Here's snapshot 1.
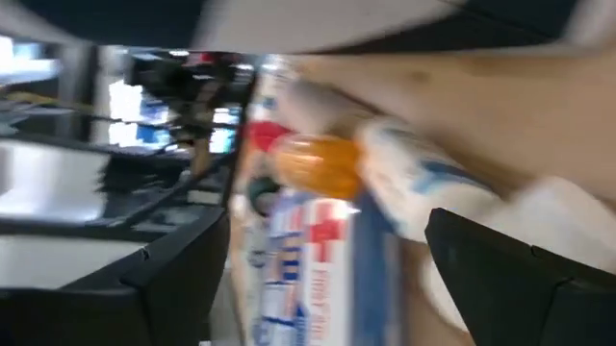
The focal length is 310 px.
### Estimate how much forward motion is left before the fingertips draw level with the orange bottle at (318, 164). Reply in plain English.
The gripper's remaining advance to be level with the orange bottle at (318, 164) is 103 mm.

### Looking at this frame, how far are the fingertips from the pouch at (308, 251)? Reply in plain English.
Distance from the fingertips to the pouch at (308, 251): 139 mm.

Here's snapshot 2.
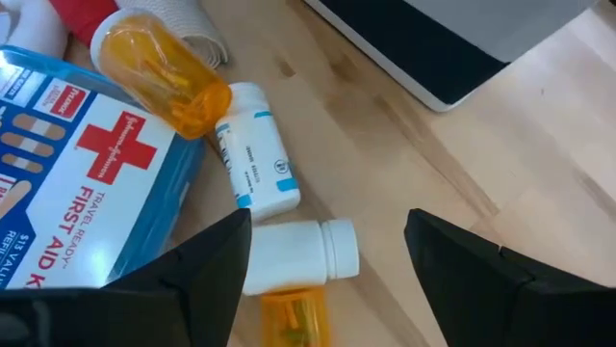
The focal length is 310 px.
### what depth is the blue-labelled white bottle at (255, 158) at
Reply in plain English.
The blue-labelled white bottle at (255, 158) appears at a camera distance of 181 mm.

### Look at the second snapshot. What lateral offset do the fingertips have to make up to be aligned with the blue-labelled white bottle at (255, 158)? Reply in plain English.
The lateral move that lines the hand up with the blue-labelled white bottle at (255, 158) is 41 mm left.

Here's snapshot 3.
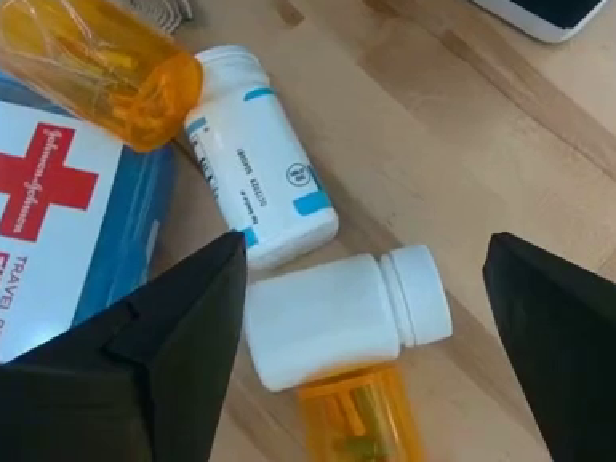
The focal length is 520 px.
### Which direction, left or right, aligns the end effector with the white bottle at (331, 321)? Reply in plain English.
The side of the gripper that the white bottle at (331, 321) is on is the left.

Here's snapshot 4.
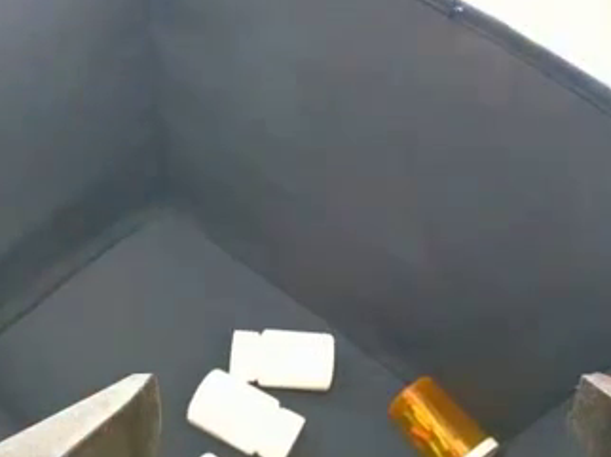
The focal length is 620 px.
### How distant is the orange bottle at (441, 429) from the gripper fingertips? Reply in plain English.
The gap from the gripper tips to the orange bottle at (441, 429) is around 320 mm.

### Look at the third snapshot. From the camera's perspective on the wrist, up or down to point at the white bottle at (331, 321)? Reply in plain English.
Aiming the end effector at the white bottle at (331, 321) requires, in the camera image, a move down.

